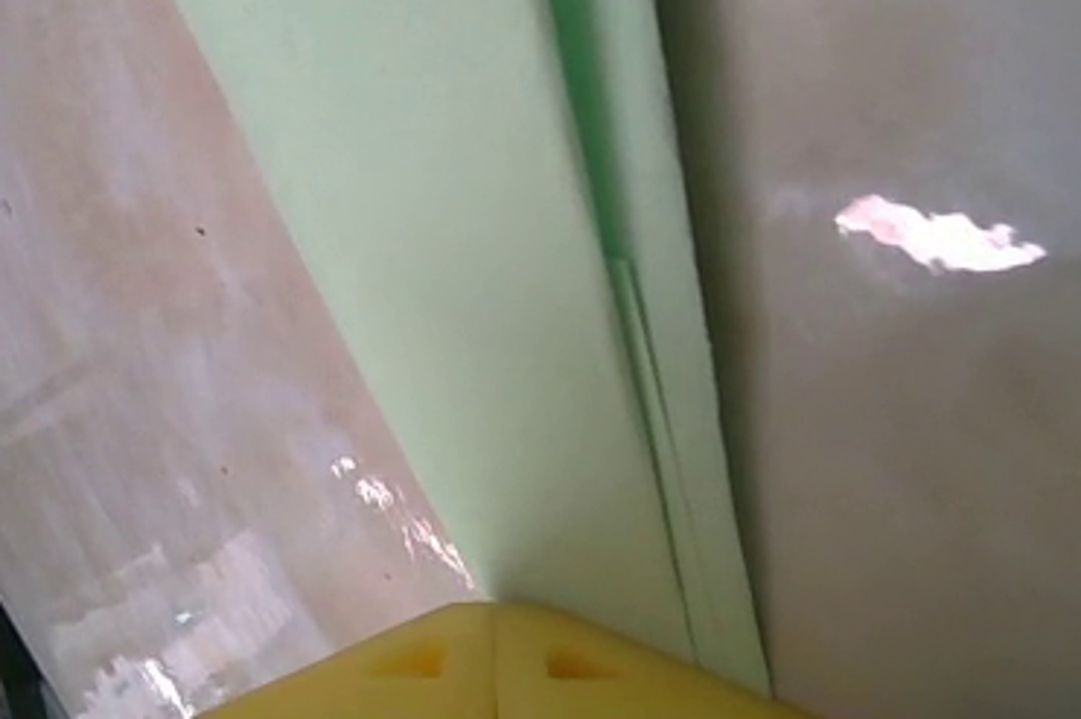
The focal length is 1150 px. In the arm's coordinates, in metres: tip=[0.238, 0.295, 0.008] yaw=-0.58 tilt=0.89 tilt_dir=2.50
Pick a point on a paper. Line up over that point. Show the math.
Paper: at (354, 16)
Where the gripper would land: (520, 655)
Error right in the image ≈ -0.015 m
Error up in the image ≈ 0.051 m
Image right, in the arm's axes = (cos(yaw), sin(yaw)) = (cos(-0.58), sin(-0.58)) = (0.836, -0.548)
Image up, in the arm's axes = (-sin(yaw), cos(yaw)) = (0.548, 0.836)
Move = error right · image right + error up · image up = -0.015 · (0.836, -0.548) + 0.051 · (0.548, 0.836) = (0.015, 0.051) m
Target = tip + move = (0.238, 0.295) + (0.015, 0.051) = (0.253, 0.346) m
Length of the move = √(0.015² + 0.051²) = 0.053 m
Lined up before moving (within 0.02 m)? 0.053 ≥ 0.02, so no
